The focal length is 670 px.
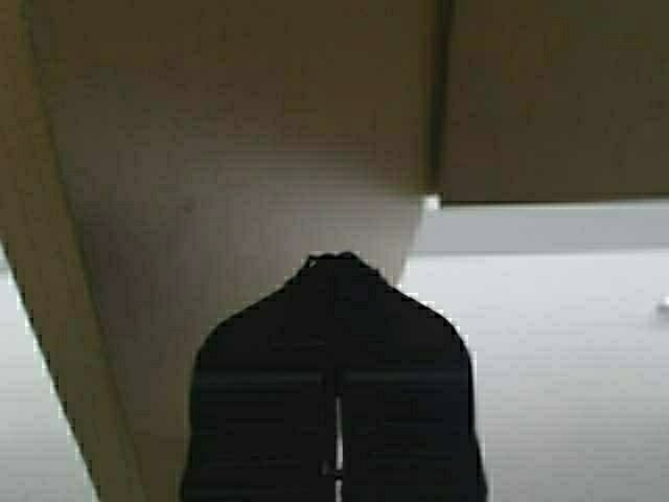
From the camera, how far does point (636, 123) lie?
19.97 inches

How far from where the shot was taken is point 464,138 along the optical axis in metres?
0.496

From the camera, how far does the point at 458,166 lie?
0.508 meters

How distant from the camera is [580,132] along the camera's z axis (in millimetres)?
507

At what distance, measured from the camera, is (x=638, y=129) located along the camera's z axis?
510 millimetres

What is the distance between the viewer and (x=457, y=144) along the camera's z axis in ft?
1.630

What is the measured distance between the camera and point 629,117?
504mm
